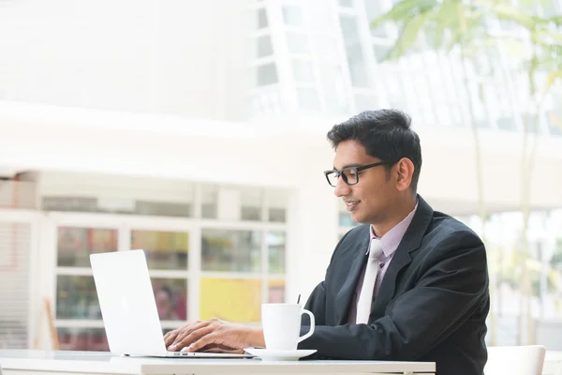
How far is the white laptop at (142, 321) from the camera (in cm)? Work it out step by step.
Edges: (90, 255), (241, 357)
Physical size: about 44.2 cm
Size in pixels = sqrt((241 - 90)^2 + (357 - 255)^2) = 182 px
Focal length: about 1400 px
Distance from the camera = focal length * physical size / size in pixels = 1400 * 44.2 / 182 = 340.0 cm
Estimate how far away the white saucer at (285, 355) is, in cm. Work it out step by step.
Edges: (244, 351), (315, 352)
Physical size: about 16.3 cm
Size in pixels = sqrt((315 - 244)^2 + (352 - 351)^2) = 71 px
Distance from the camera = focal length * physical size / size in pixels = 1400 * 16.3 / 71 = 321.4 cm
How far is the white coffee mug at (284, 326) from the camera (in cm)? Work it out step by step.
Edges: (261, 325), (315, 325)
Physical size: about 12.3 cm
Size in pixels = 315 - 261 = 54 px
Distance from the camera = focal length * physical size / size in pixels = 1400 * 12.3 / 54 = 318.9 cm
